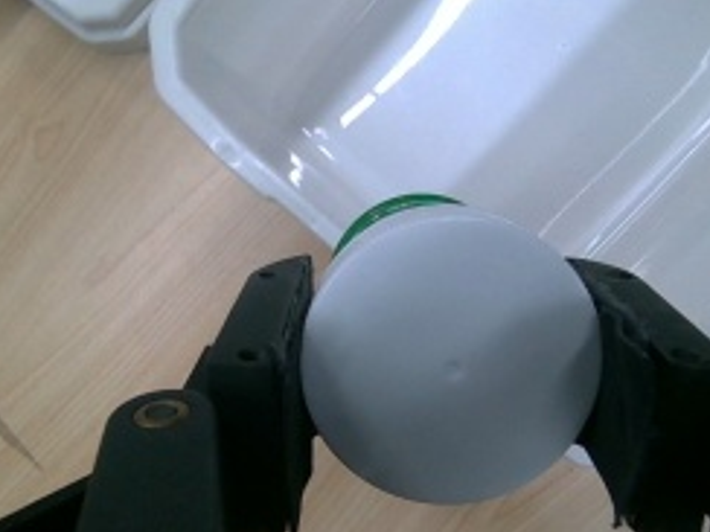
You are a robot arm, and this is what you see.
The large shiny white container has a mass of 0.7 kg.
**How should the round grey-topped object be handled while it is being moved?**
Keep a steady, even grip on both sides and set it down gently so it doesn't slip or get squashed.

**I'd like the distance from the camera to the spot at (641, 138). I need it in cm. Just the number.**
28.0

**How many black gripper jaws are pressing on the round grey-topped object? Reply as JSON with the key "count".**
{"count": 2}

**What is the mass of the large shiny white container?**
0.7 kg

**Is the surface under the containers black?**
No, it is a light brown wood-grain surface.

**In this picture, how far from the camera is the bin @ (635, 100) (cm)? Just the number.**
27.9

